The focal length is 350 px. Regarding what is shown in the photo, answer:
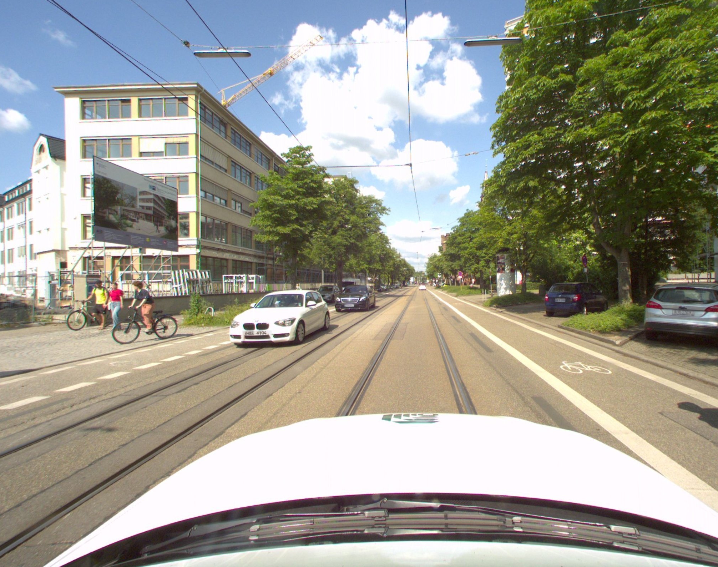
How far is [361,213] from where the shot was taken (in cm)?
3507

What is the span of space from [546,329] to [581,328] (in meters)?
1.19

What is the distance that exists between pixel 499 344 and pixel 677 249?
54.6 feet

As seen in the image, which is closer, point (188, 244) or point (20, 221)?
point (188, 244)

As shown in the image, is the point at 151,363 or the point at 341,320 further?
the point at 341,320

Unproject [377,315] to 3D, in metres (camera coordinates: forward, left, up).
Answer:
(16.81, -0.99, -1.55)

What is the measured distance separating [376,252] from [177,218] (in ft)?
126

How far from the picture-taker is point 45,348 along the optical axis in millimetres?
10804

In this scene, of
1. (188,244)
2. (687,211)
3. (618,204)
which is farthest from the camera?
(188,244)

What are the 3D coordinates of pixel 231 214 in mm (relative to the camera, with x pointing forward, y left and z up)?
(42852, 14505, 7944)

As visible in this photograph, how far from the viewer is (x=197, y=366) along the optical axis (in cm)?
718

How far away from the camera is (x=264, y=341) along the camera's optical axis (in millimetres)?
9534

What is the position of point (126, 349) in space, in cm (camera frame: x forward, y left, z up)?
(1032, 617, -176)

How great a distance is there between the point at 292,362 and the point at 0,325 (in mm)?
15123

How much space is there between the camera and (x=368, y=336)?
10069 millimetres

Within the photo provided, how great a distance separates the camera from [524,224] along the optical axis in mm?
21276

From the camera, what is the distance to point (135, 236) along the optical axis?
18.0m

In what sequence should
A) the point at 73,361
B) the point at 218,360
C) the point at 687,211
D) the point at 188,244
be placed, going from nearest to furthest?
1. the point at 218,360
2. the point at 73,361
3. the point at 687,211
4. the point at 188,244

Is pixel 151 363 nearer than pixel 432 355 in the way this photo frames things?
No

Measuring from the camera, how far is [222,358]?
7977 millimetres

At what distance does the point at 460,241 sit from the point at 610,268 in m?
23.6

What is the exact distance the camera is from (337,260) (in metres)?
37.8

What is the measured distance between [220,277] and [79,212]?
13993 millimetres
